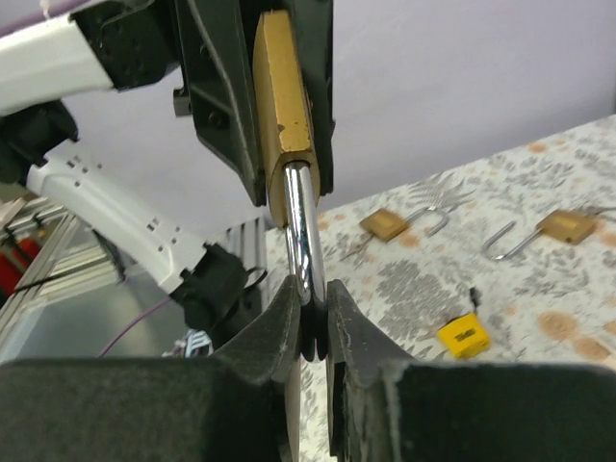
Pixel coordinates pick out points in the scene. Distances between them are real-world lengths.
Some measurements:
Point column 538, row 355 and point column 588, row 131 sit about 48.9 centimetres from each other.
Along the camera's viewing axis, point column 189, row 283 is 48.2 centimetres out.
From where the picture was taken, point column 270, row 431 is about 6.2 centimetres away.
